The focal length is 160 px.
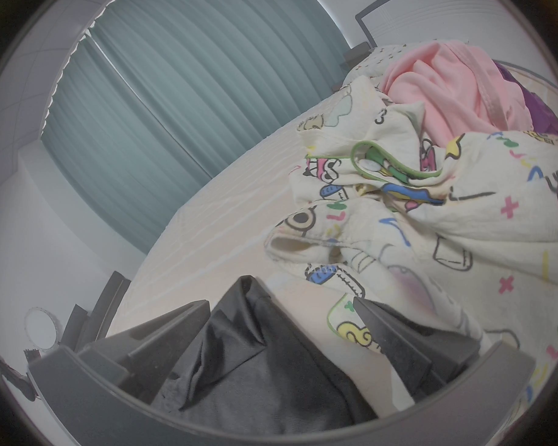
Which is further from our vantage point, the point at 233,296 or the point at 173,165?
the point at 173,165

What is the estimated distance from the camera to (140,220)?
162.9 centimetres

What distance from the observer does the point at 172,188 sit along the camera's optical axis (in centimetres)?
145.9

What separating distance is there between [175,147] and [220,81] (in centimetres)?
71.4

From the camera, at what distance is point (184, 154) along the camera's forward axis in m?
1.273

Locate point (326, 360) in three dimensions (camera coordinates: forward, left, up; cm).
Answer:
(7.6, -3.0, -8.6)

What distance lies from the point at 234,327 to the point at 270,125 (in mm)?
1452

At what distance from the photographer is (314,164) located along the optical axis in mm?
131

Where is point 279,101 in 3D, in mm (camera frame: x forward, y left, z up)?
(1120, -10, 1012)

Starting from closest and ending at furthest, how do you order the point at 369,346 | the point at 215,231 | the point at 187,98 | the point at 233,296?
the point at 369,346, the point at 233,296, the point at 215,231, the point at 187,98

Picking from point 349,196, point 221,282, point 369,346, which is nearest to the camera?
point 369,346

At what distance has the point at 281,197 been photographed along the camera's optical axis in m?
0.243

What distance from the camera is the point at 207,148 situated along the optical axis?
1.274 metres

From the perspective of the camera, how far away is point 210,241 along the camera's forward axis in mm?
301

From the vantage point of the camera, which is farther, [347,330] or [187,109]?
[187,109]

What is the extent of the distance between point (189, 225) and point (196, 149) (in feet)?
3.626

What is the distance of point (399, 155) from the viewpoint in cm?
7.7

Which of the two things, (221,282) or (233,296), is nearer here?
(233,296)

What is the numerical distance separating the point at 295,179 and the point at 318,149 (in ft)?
0.138

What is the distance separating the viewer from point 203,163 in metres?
1.346

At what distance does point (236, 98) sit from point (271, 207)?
1.334m

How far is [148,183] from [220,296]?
188.5 centimetres

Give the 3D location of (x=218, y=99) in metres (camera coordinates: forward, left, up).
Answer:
(1.040, 0.498, 1.017)
